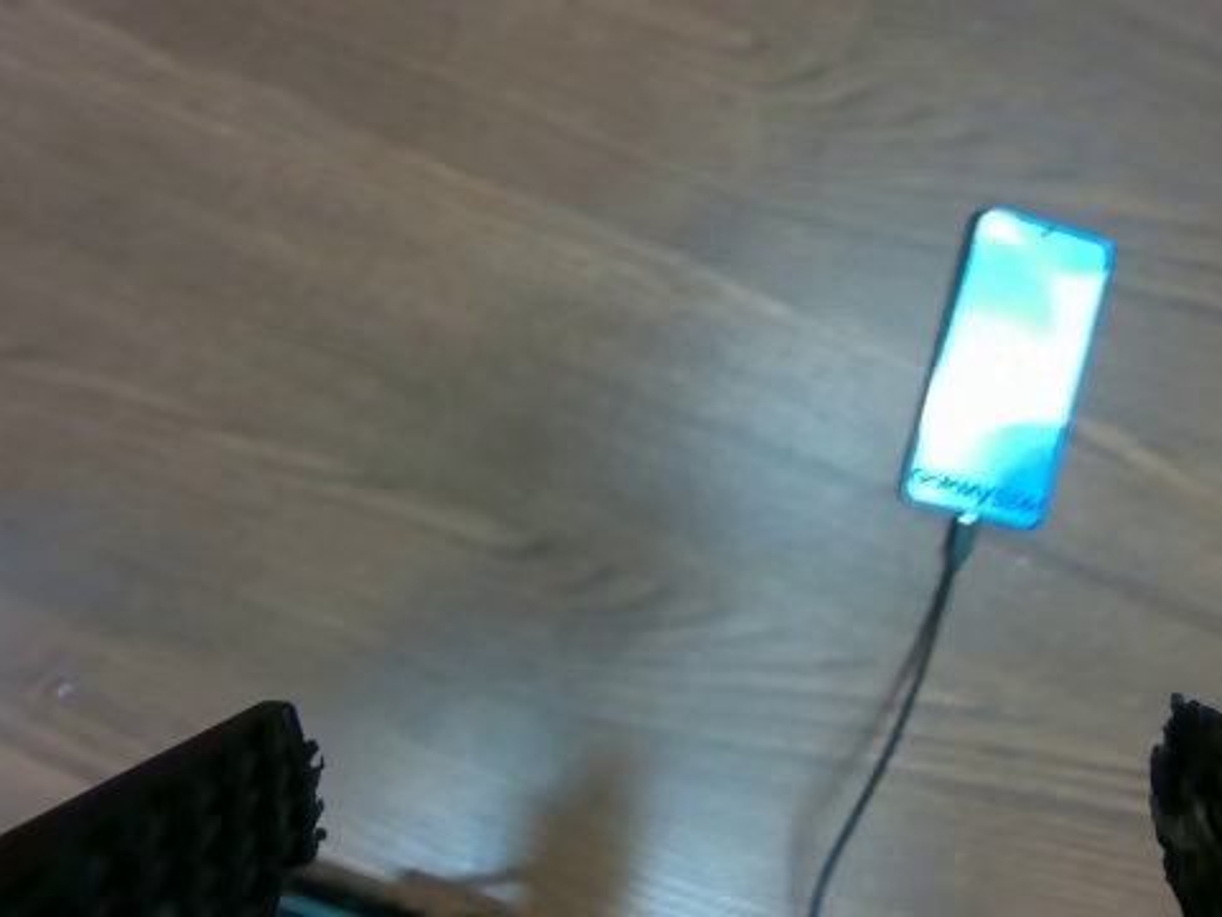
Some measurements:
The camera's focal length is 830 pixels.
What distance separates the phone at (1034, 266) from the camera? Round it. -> About 43 cm
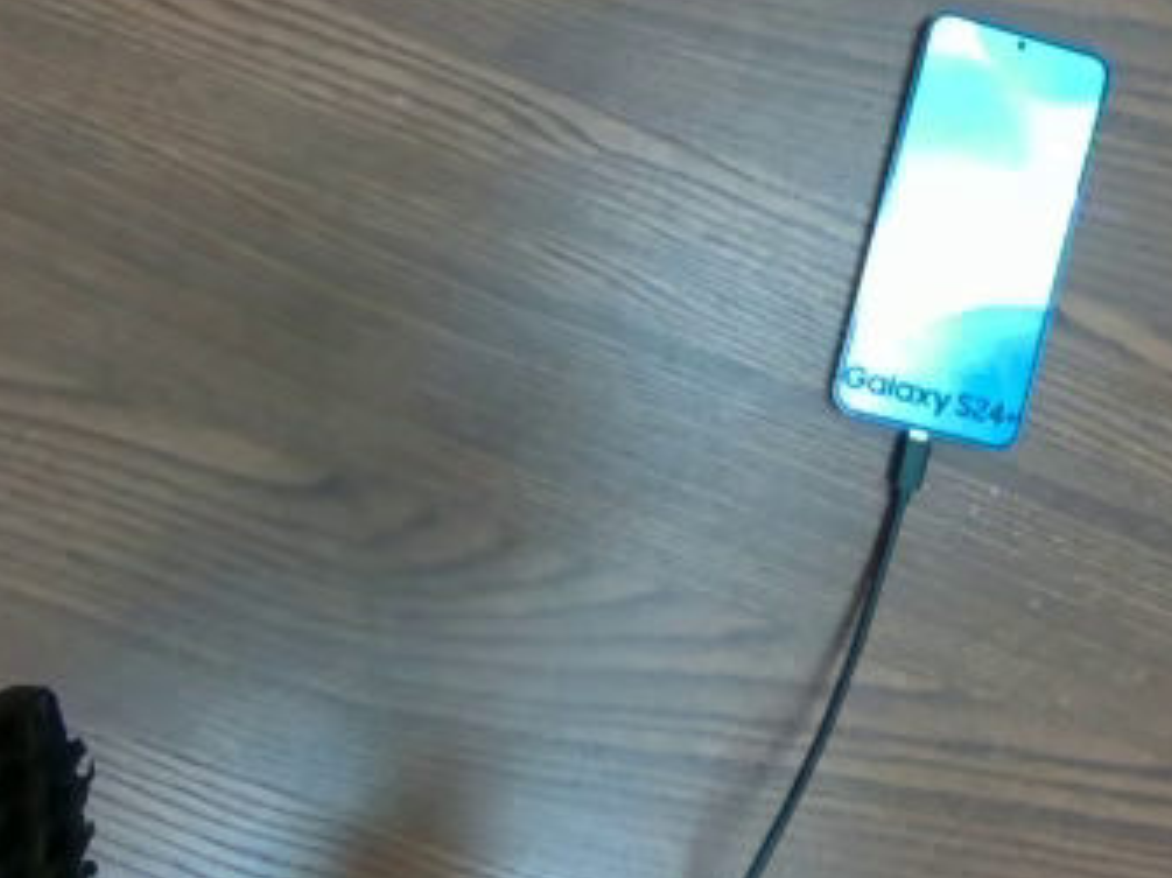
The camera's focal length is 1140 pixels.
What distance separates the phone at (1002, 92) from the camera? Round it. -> About 43 cm
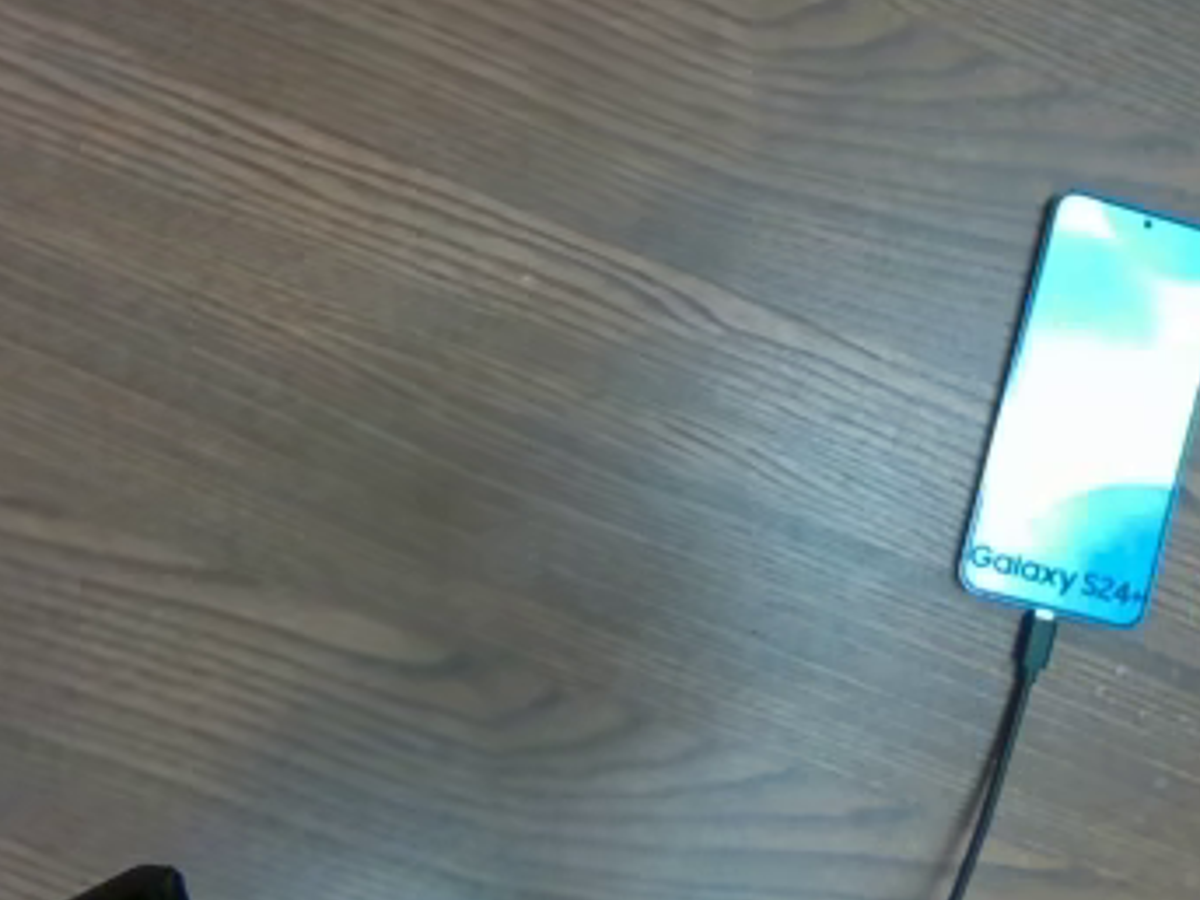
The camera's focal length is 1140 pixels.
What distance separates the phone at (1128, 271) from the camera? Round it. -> About 43 cm
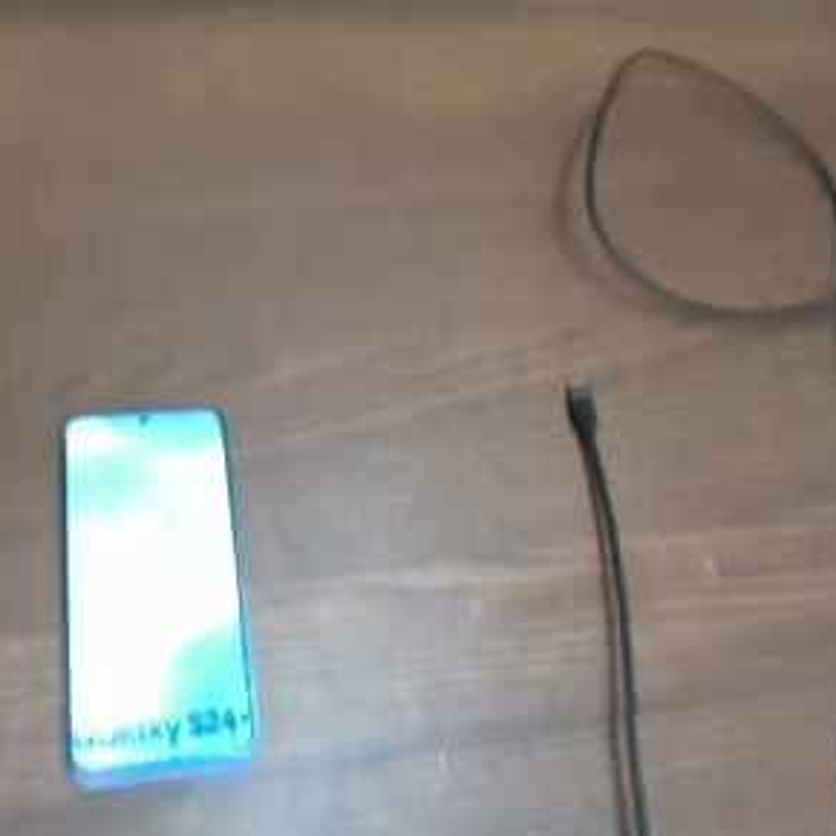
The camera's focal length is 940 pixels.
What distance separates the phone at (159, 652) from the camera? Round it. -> About 39 cm
